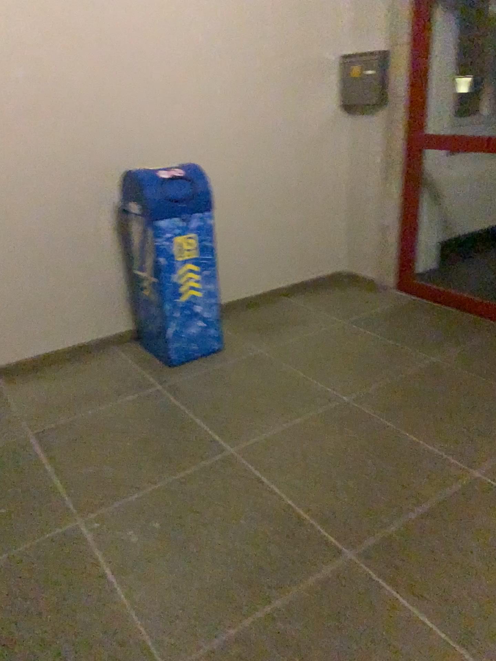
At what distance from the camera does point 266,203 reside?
12.4 feet

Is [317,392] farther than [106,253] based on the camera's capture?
No

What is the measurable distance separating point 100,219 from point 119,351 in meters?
0.80

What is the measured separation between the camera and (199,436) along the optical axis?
97.8 inches

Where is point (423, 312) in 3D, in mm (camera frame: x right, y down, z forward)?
(1181, -72, 3658)

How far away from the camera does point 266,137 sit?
142 inches

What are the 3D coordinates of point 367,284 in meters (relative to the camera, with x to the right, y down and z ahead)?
(0.92, -0.30, 4.21)

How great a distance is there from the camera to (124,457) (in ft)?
7.78

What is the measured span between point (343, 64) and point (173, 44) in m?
1.16

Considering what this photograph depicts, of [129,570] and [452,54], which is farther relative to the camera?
[452,54]

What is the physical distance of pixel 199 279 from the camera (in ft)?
10.2

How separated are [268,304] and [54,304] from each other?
4.82ft

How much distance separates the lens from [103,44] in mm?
2957

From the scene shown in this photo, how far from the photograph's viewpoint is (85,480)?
7.34ft

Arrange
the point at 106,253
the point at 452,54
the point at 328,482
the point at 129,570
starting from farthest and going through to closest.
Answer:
the point at 452,54
the point at 106,253
the point at 328,482
the point at 129,570

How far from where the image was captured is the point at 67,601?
5.59 ft

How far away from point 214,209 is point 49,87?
121cm

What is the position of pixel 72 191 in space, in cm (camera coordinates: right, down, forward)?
(-98, -74, 307)

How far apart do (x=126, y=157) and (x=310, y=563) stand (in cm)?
240

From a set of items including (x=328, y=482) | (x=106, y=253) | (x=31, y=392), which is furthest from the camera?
(x=106, y=253)

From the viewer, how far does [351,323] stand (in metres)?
3.56

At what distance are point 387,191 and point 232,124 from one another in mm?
1260

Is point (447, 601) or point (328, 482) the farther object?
point (328, 482)
